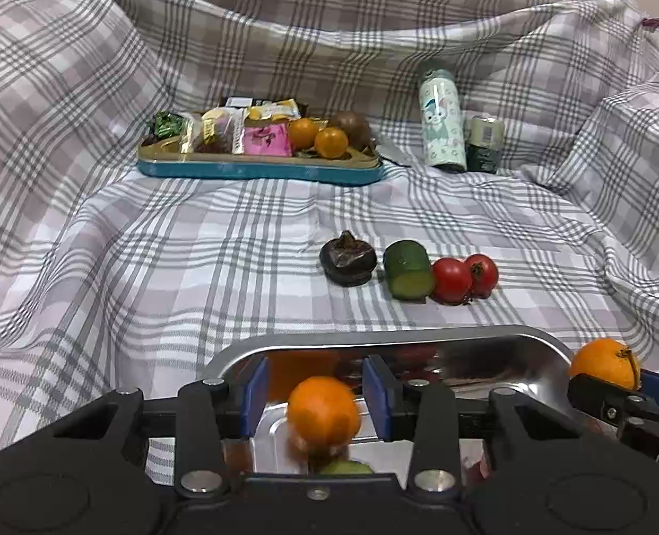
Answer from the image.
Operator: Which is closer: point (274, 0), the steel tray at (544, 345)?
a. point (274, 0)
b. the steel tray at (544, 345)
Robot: b
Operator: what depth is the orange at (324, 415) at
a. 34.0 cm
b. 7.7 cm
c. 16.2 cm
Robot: c
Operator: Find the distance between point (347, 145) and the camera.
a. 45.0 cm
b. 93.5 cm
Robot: a
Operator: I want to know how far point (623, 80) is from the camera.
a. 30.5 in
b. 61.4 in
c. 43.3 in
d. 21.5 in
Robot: d
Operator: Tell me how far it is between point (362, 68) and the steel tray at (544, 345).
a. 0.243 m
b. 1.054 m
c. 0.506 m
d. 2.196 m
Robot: c
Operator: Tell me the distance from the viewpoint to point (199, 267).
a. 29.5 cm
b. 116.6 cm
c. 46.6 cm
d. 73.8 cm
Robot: a
